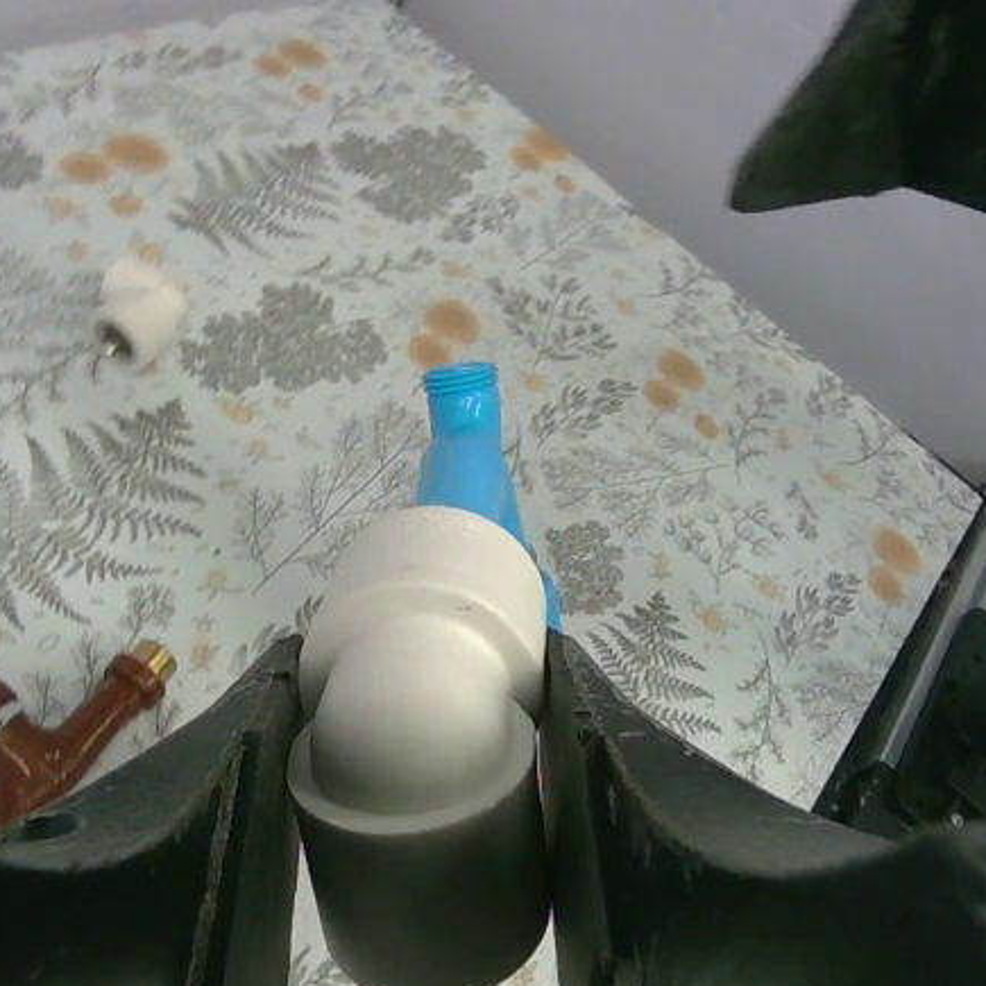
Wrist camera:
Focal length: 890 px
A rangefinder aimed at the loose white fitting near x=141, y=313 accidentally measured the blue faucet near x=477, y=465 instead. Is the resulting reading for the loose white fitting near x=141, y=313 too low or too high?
Too low.
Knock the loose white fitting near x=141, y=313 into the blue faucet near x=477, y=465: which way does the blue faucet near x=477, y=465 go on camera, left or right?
Right.
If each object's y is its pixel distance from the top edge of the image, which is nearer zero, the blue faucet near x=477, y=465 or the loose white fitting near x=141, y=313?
The loose white fitting.
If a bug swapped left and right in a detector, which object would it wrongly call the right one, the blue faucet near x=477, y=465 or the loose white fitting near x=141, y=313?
The loose white fitting.
